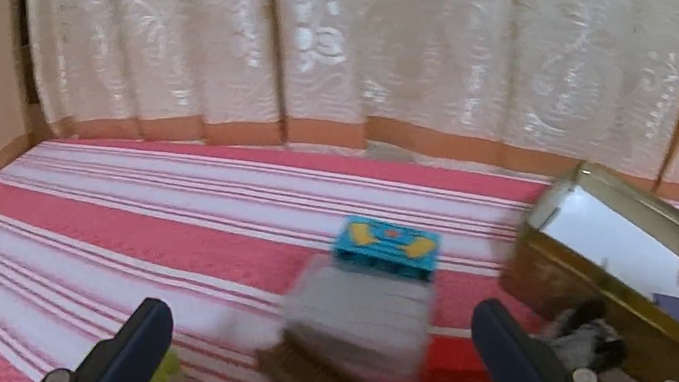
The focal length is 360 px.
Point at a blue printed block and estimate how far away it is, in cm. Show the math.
Pixel: (372, 243)
Opposite edges: (338, 235), (436, 259)
Size in pixels = sqrt((436 - 338)^2 + (259 - 235)^2) = 101 px
Physical size: about 6.2 cm
Distance = focal length * physical size / size in pixels = 360 * 6.2 / 101 = 22.1 cm
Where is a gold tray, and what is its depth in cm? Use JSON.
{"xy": [549, 275], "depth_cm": 19.3}
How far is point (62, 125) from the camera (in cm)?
43.6
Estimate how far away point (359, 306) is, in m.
0.188
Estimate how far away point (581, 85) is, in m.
0.307
